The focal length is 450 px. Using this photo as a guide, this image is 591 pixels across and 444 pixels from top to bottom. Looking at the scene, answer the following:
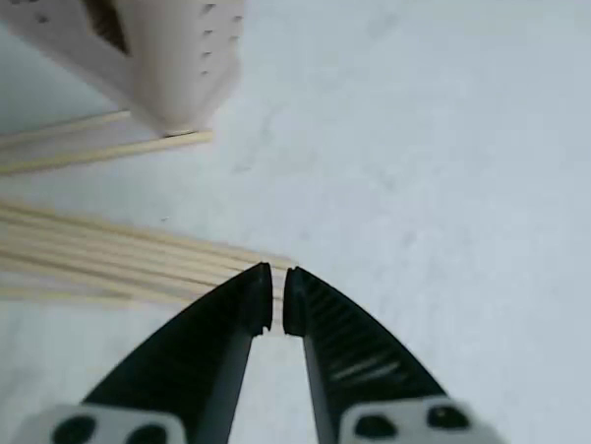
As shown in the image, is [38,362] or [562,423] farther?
[562,423]

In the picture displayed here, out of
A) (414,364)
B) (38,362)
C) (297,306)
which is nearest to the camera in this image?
(414,364)

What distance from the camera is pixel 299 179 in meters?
0.276

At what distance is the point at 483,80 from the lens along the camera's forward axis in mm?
333

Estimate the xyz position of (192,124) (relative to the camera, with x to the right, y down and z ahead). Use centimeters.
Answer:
(-5.9, -5.6, 25.4)

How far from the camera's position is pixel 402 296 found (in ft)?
0.913

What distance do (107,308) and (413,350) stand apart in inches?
6.97

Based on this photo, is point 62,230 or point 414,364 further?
point 62,230

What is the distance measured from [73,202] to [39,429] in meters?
0.187

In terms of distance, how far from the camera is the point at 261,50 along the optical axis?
0.288 metres

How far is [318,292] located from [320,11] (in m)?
0.246

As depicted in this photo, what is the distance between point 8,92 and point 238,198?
0.452 feet

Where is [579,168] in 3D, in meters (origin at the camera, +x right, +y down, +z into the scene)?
(0.213, -0.040, 0.340)

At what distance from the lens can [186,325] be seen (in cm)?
10.8

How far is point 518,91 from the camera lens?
0.340m

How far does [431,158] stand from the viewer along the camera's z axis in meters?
0.306

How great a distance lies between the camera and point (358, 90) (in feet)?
0.991

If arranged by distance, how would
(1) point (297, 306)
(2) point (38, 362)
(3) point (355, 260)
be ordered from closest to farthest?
(1) point (297, 306) < (2) point (38, 362) < (3) point (355, 260)

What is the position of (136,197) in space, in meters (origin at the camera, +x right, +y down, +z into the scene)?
(-0.089, -0.014, 0.246)

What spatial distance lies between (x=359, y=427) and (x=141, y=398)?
0.132 feet

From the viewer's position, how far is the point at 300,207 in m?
0.272

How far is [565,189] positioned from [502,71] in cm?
9.9
